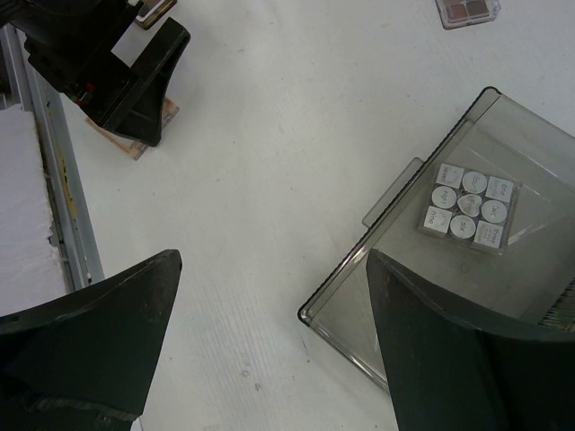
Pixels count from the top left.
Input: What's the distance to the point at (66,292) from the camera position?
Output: The camera is 33.0 centimetres from the point at (66,292).
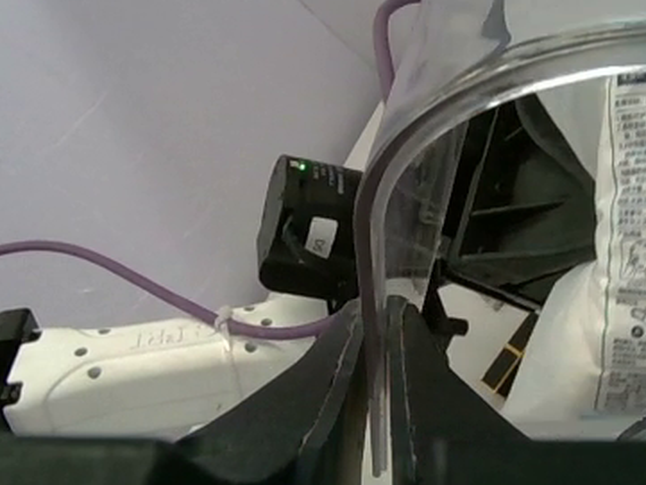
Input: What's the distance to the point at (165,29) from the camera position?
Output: The camera is 93.3 centimetres from the point at (165,29).
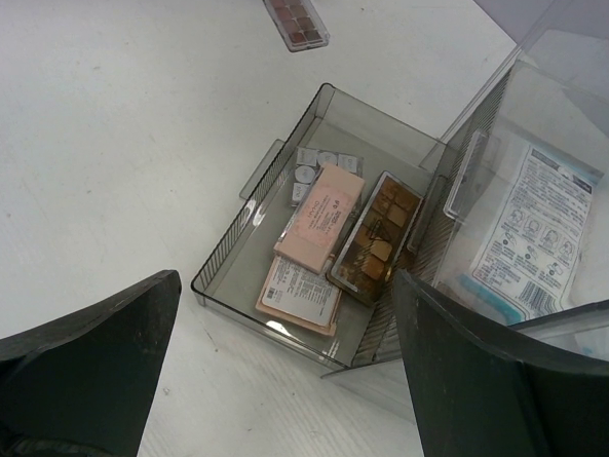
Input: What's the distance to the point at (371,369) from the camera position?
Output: The camera is 24.6 centimetres from the point at (371,369).
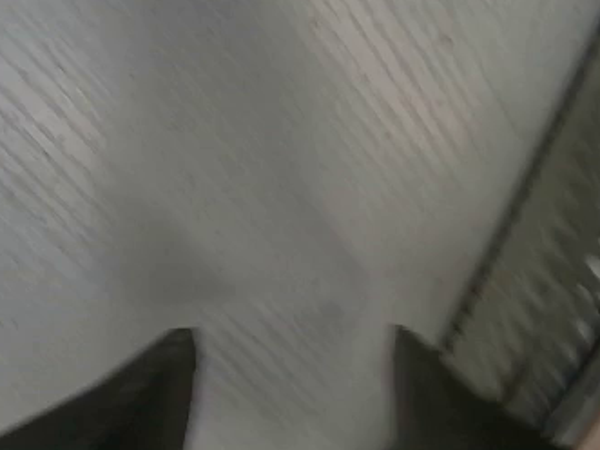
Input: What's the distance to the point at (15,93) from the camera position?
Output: The camera is 14.2 centimetres from the point at (15,93).
